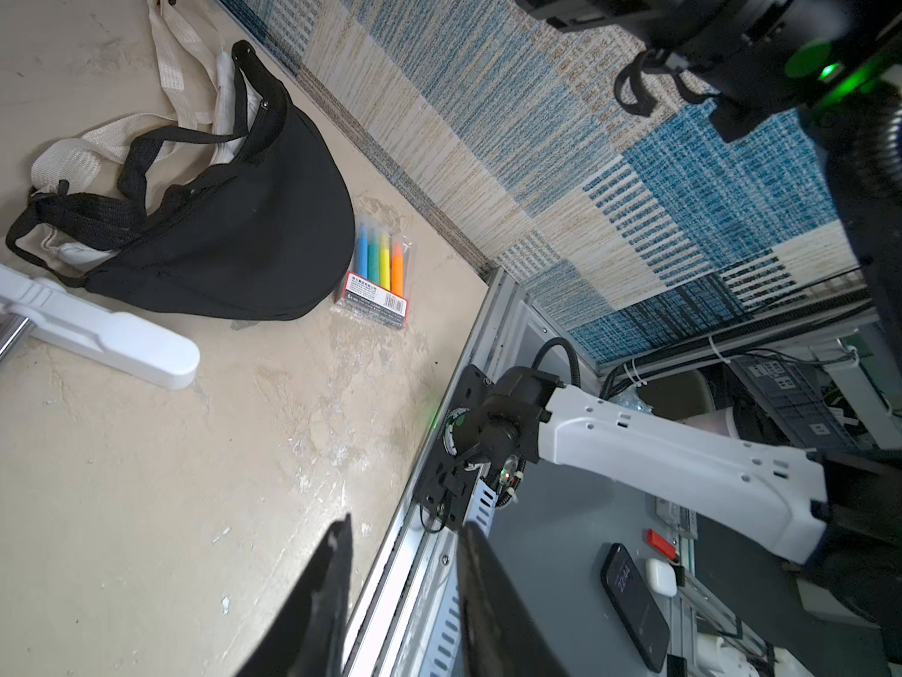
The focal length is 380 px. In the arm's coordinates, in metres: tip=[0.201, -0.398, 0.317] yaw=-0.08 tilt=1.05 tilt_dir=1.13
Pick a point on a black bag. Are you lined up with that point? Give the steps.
Black bag: pixel (243, 247)
Spot straight below the gripper: (223, 540)
Error right in the image ≈ -0.038 m (measured in the arm's xy plane; from this camera angle, the point appears right of the landing spot)
Error up in the image ≈ 0.247 m
Image right, in the arm's axes = (cos(yaw), sin(yaw)) = (cos(-0.08), sin(-0.08)) = (0.997, -0.080)
Image up, in the arm's axes = (-sin(yaw), cos(yaw)) = (0.080, 0.997)
Move = error right * image right + error up * image up = -0.038 * (0.997, -0.080) + 0.247 * (0.080, 0.997) = (-0.018, 0.249) m
Goal = tip + move = (0.201, -0.398) + (-0.018, 0.249) = (0.183, -0.149) m
Length of the move = sqrt((-0.018)^2 + 0.249^2) = 0.250 m
Lined up (within 0.02 m)? 0.250 >= 0.02, so no
